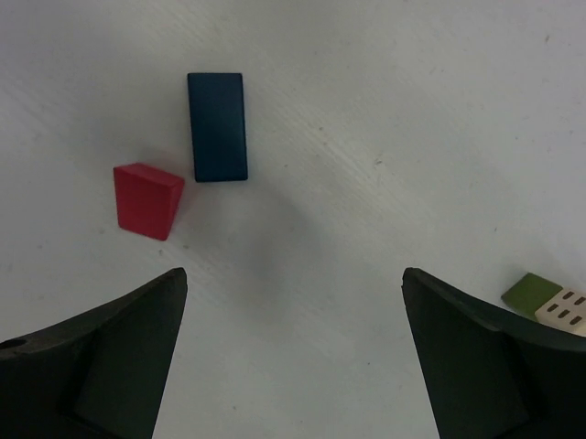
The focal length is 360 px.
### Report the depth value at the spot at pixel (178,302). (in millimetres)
Looks like 138 millimetres.

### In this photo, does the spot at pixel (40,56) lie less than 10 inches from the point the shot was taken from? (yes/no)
yes

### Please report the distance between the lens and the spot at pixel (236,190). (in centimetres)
The spot at pixel (236,190) sits about 21.9 centimetres away.

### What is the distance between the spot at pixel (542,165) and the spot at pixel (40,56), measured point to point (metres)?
Best guess: 0.312 metres.

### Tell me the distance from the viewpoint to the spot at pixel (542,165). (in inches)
The spot at pixel (542,165) sits about 9.6 inches away.

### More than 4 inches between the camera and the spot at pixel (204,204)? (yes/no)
yes

